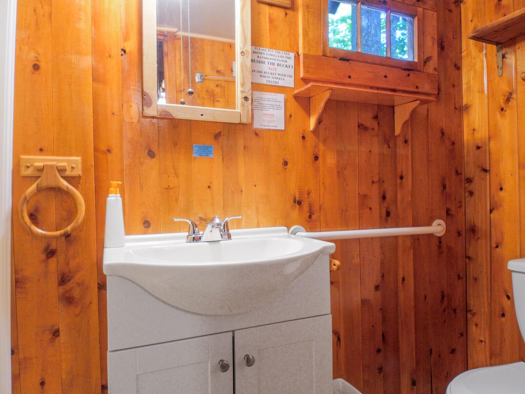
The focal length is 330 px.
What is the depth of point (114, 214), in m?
0.988
